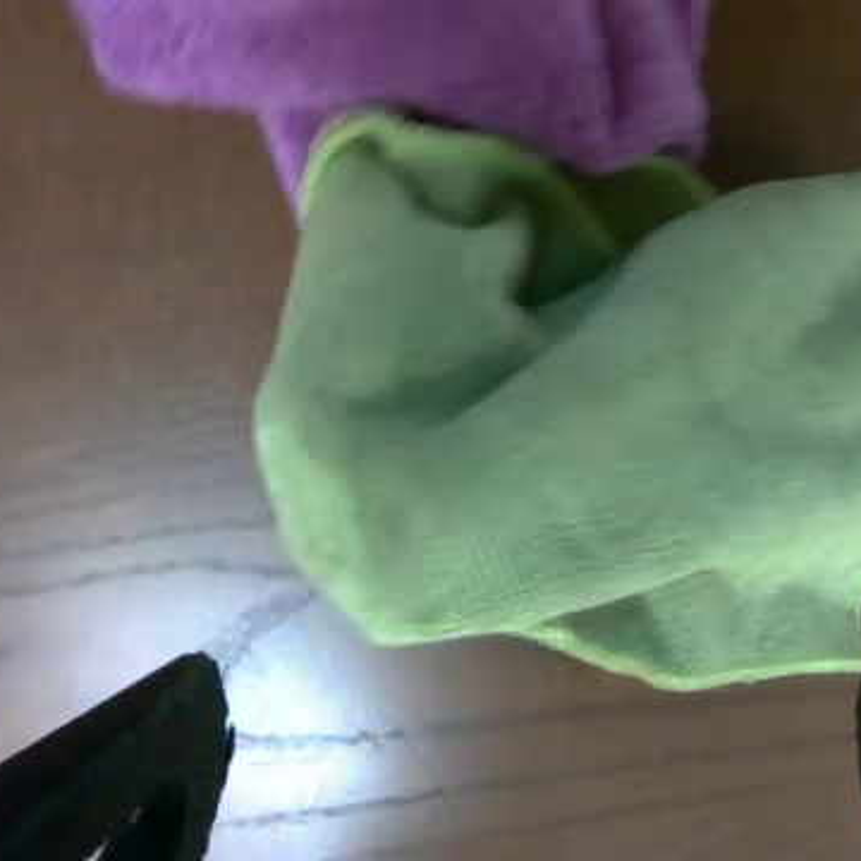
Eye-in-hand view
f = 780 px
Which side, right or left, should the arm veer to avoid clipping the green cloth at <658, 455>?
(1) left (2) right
(1) left
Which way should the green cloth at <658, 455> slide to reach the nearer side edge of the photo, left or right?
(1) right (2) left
(1) right
